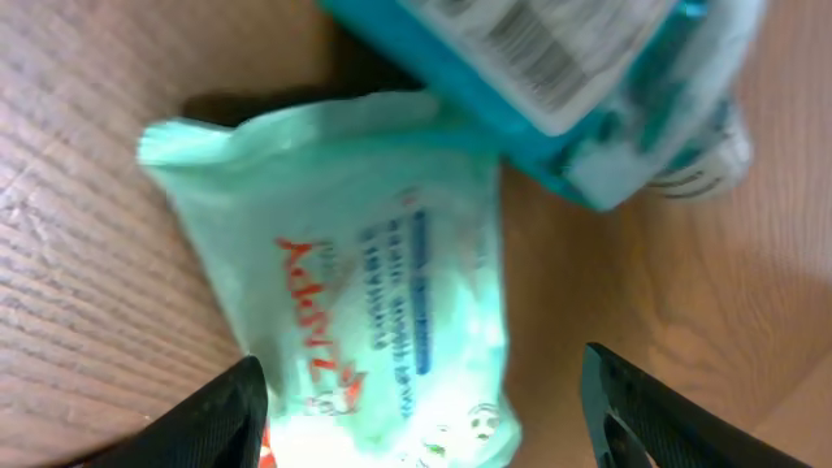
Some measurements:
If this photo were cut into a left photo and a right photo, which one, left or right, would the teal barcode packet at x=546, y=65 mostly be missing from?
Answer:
left
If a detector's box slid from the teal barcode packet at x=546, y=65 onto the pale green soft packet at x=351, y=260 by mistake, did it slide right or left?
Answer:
left
